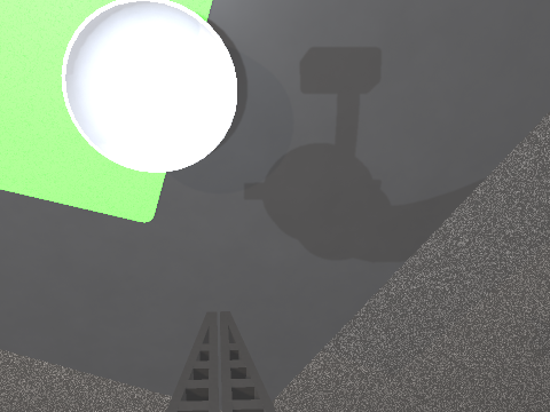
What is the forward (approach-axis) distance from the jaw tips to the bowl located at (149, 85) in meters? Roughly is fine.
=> Roughly 0.30m.
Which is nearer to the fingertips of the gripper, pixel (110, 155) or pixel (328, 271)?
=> Pixel (110, 155) sits closer.
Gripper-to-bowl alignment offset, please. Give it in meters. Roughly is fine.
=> That's 0.06m left and 0.01m up.
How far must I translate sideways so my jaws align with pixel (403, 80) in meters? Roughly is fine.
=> I'd say 0.19m right.
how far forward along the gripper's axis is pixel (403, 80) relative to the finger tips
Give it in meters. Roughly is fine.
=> I'd say 0.32m.
